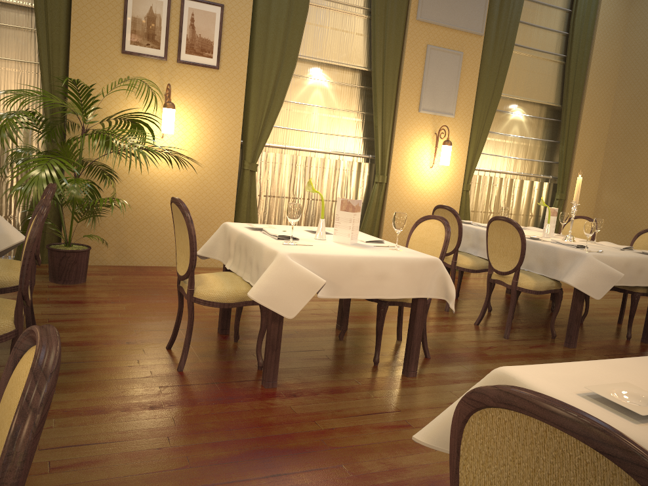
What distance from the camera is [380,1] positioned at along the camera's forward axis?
6419 mm

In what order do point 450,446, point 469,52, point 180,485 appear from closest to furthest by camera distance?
point 450,446
point 180,485
point 469,52

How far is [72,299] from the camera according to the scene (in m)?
4.39

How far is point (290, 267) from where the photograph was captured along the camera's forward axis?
2972mm

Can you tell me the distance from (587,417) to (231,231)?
3.11m

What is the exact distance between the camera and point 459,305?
5.61 m

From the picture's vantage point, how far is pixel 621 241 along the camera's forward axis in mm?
7982

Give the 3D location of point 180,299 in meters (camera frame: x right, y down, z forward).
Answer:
(-0.86, 0.34, 3.50)

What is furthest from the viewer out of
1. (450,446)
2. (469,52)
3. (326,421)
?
(469,52)

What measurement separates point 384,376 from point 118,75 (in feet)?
12.4

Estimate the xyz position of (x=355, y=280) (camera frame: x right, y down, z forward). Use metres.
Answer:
(0.17, 0.21, 3.20)

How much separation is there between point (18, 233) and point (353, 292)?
2114 mm

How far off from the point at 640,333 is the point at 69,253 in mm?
5030

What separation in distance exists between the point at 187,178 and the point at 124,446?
3802mm

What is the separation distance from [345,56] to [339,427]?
474cm

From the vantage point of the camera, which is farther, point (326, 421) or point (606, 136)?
point (606, 136)

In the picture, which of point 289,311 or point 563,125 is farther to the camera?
point 563,125

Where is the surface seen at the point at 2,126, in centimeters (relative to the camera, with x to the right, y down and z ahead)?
(-232, -84, 420)

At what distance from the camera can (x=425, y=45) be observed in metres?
6.74

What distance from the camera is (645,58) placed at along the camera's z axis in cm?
776

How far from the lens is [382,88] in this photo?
6.63 metres

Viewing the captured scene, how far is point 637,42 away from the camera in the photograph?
7.87 metres

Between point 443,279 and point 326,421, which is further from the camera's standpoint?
point 443,279
